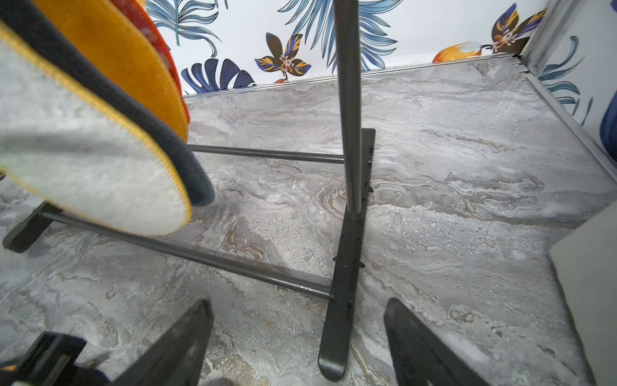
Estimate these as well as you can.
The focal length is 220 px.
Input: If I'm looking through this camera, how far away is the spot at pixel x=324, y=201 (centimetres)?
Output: 32.3 cm
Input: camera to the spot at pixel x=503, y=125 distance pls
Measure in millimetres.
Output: 337 mm
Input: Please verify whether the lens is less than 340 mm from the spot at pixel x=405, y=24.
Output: nope
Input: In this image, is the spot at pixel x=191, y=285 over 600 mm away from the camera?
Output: nope
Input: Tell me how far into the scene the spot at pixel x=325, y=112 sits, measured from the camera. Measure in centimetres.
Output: 44.2 cm
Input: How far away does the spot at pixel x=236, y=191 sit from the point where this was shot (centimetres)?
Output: 36.8 cm
